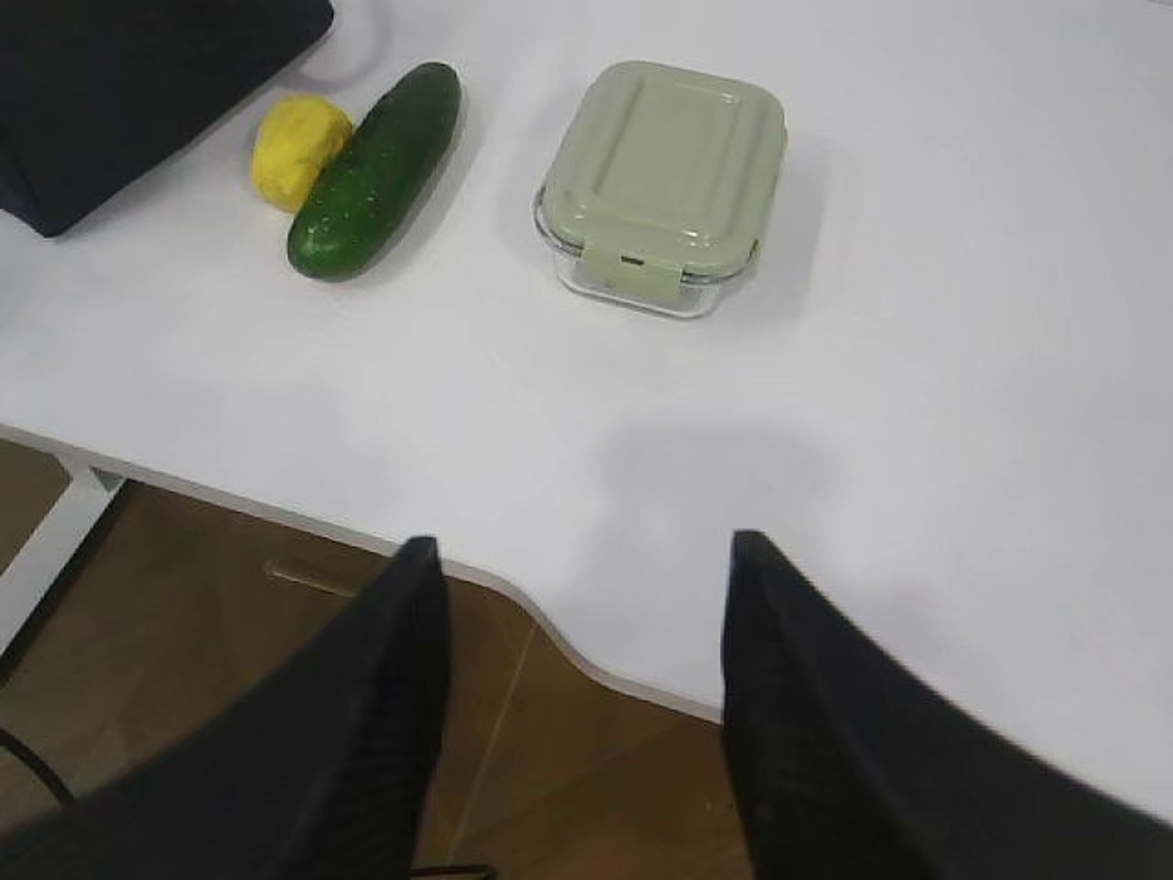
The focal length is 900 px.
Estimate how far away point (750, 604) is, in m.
0.100
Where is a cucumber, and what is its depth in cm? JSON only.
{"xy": [374, 169], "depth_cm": 45.3}
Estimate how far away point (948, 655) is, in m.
0.380
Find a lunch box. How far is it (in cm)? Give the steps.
Location: (666, 182)
Edge pixels: (628, 305), (685, 70)
Span in the image = √((685 - 628)² + (305 - 70)²) = 242 px
True span ≈ 12.8 cm
Depth = focal length × true span / span in the image = 900 × 12.8 / 242 = 47.6 cm
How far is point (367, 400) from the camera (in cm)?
42.5
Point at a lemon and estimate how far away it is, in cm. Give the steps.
Location: (299, 151)
Edge pixels: (258, 197), (325, 100)
Span in the image = √((325 - 258)² + (197 - 100)²) = 118 px
True span ≈ 6.2 cm
Depth = focal length × true span / span in the image = 900 × 6.2 / 118 = 47.3 cm
